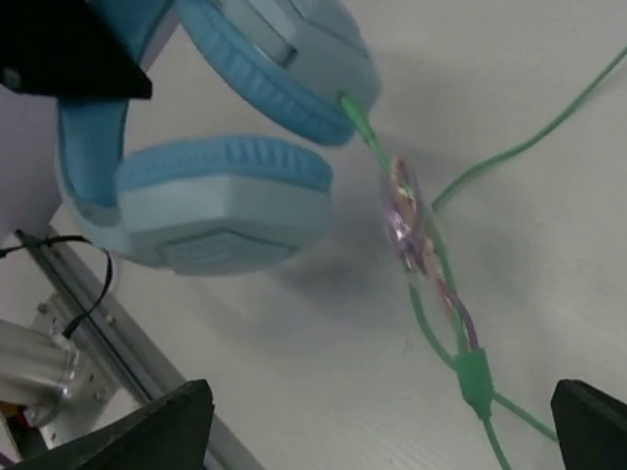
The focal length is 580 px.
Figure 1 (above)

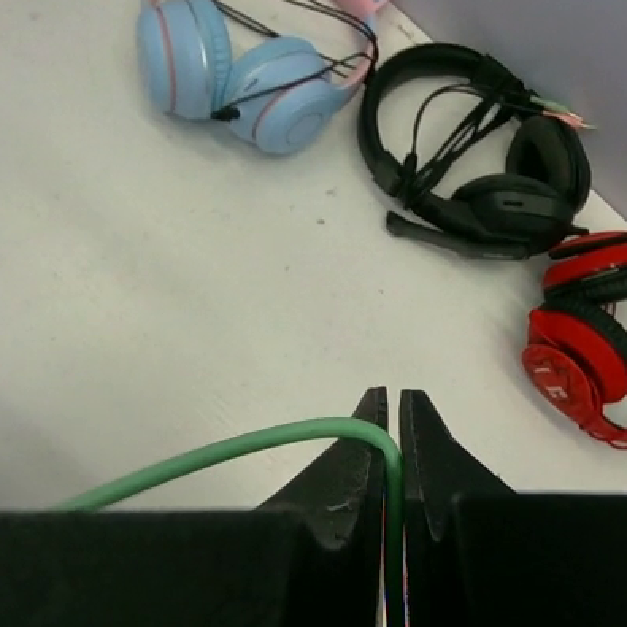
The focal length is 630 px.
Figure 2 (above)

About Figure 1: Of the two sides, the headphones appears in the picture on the left.
